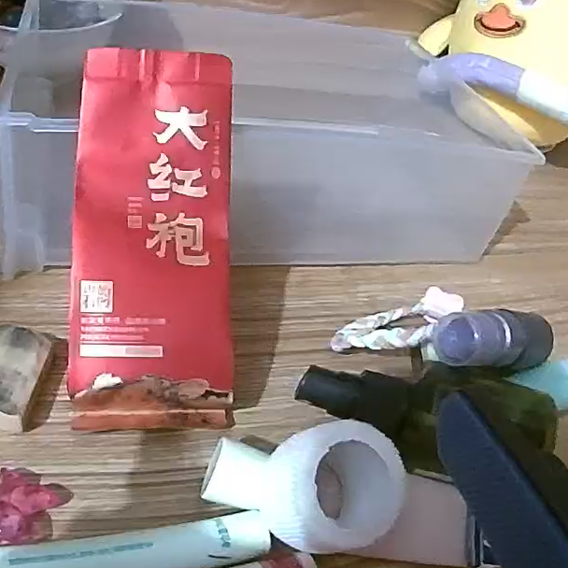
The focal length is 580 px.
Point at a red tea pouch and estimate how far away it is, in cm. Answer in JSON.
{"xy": [150, 236], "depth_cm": 19.4}
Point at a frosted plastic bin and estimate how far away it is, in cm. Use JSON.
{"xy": [347, 169], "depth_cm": 23.7}
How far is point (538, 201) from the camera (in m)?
0.37
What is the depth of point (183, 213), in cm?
19.8
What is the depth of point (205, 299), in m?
0.19
